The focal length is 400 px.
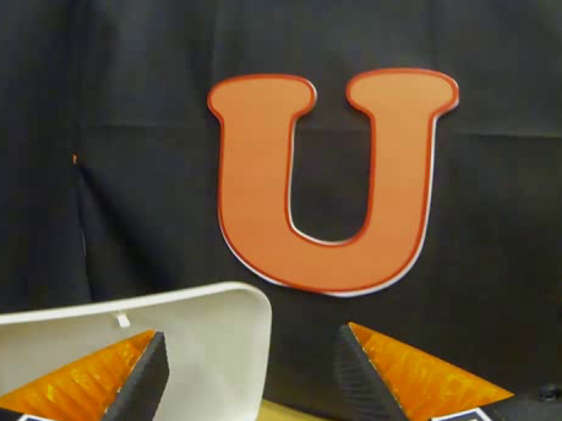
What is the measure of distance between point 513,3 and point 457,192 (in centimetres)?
24.6

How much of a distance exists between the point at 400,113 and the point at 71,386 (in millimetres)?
392

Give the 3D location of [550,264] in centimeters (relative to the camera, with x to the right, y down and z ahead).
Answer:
(27.7, 7.1, 33.3)

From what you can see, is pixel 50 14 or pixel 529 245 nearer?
pixel 529 245

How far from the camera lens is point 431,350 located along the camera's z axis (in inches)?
15.83

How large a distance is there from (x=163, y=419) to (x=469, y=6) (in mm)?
507

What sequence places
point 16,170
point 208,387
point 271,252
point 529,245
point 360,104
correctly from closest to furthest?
point 208,387 → point 529,245 → point 360,104 → point 271,252 → point 16,170

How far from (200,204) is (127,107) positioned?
0.218 meters

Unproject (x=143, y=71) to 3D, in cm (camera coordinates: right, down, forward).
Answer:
(-21.0, -23.8, 53.6)

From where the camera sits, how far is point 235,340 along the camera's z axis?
0.751 ft

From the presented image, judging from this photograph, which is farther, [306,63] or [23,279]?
[23,279]

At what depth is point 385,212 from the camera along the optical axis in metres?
0.409

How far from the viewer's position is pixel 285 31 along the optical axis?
0.439 m

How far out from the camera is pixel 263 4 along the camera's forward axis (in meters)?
0.448

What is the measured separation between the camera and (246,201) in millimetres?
480

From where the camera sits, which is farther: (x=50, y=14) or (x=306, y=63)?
(x=50, y=14)

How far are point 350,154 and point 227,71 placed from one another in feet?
0.689

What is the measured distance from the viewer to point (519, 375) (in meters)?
0.356

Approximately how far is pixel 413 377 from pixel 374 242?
1.043 ft

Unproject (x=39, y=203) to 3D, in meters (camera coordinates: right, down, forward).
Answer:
(-0.403, -0.003, 0.569)

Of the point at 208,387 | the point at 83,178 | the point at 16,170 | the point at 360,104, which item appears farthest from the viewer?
the point at 83,178

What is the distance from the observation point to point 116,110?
565 millimetres

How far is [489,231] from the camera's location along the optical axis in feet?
1.185
